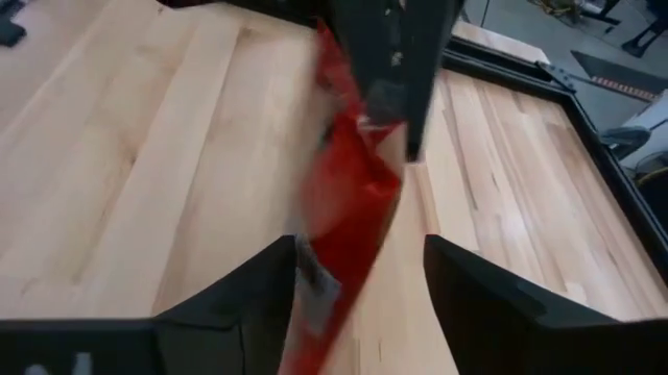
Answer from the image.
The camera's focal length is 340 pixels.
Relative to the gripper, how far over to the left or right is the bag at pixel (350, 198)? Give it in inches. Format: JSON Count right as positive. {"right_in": -0.3}
